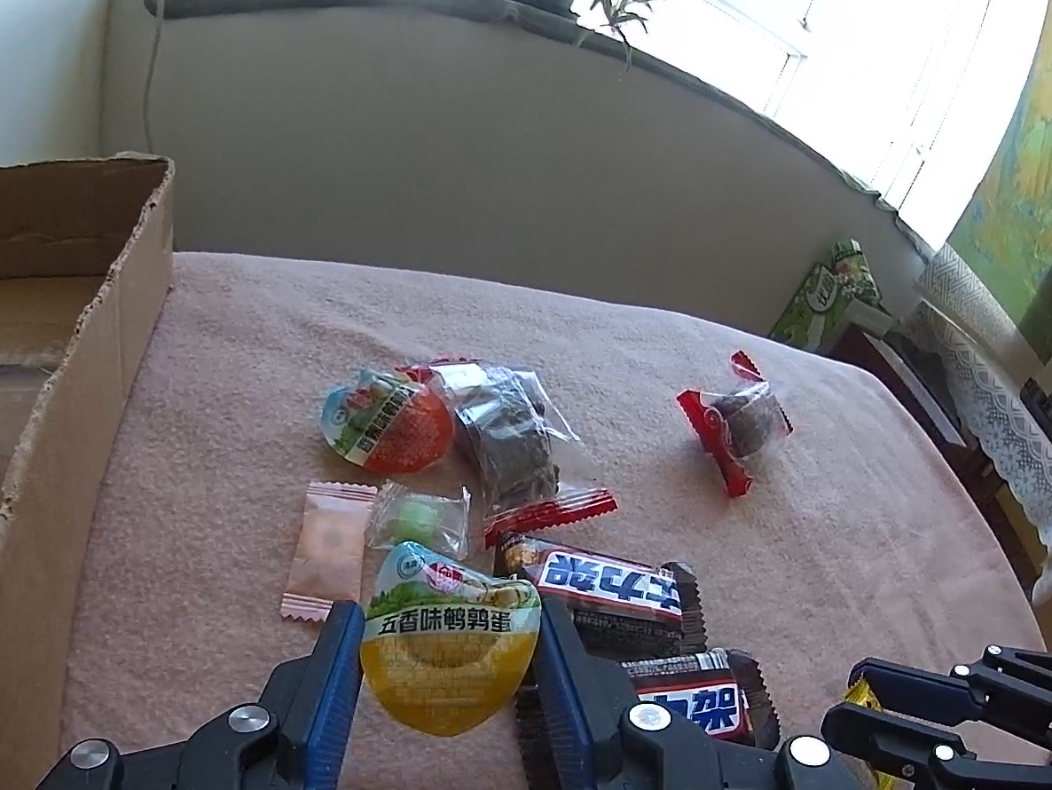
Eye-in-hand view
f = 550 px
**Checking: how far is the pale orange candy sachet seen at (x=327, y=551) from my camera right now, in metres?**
About 0.158 m

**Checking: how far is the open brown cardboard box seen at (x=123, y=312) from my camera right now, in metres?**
About 0.145 m

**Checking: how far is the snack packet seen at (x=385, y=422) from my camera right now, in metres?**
About 0.182 m

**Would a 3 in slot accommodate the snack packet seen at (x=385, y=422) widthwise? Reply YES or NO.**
YES

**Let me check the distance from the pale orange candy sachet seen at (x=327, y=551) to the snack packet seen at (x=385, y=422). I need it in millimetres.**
About 49 mm

